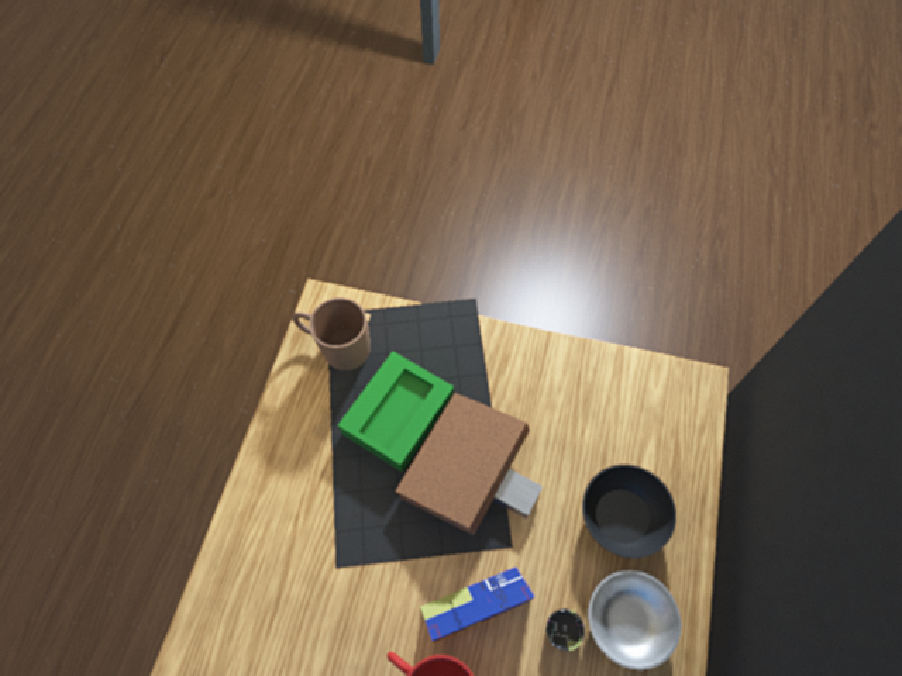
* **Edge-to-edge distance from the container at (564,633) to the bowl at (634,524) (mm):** 88 millimeters
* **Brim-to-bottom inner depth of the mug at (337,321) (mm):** 88 millimeters
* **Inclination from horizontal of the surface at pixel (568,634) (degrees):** 1°
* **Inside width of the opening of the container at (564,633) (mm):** 45 millimeters
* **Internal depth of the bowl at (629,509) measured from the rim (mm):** 40 millimeters
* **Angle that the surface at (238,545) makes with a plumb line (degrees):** 90°
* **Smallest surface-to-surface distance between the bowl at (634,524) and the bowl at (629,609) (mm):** 15 millimeters
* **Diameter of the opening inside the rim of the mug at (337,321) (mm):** 77 millimeters
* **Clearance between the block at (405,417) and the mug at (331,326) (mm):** 36 millimeters
